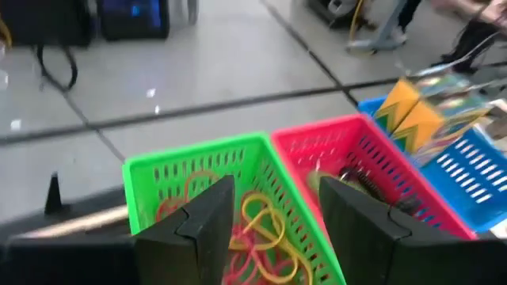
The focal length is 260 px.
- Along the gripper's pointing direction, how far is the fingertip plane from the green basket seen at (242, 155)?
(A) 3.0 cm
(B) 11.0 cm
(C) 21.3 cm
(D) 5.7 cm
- B
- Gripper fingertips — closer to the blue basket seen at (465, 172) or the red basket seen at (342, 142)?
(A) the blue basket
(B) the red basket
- B
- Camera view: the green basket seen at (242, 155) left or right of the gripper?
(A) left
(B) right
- A
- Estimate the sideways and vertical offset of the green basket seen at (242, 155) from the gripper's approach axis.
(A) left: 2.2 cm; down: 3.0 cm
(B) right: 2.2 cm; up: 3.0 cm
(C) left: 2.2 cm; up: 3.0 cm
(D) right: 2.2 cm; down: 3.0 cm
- A
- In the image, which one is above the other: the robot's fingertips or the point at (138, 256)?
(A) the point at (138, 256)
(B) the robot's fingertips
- B
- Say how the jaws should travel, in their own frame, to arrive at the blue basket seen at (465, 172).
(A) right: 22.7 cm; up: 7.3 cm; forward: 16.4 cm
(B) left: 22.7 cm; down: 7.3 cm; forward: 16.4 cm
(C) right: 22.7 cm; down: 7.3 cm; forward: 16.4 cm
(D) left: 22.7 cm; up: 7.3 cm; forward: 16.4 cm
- C
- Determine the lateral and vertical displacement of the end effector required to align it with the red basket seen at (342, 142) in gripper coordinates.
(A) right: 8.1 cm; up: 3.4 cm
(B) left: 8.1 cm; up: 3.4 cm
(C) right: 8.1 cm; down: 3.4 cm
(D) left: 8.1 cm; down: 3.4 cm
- C
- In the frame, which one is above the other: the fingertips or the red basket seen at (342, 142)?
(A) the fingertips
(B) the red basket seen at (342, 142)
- B
